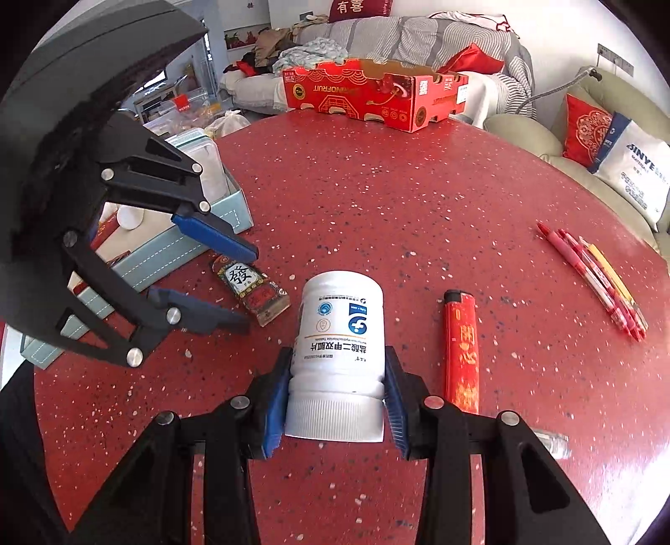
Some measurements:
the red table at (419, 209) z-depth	204 mm
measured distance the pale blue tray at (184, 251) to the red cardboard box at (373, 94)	335 mm
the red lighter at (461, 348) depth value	115 mm
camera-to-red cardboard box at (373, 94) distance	302 mm
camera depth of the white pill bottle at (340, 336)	94 mm
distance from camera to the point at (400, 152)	272 mm
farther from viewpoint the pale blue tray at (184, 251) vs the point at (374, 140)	the point at (374, 140)
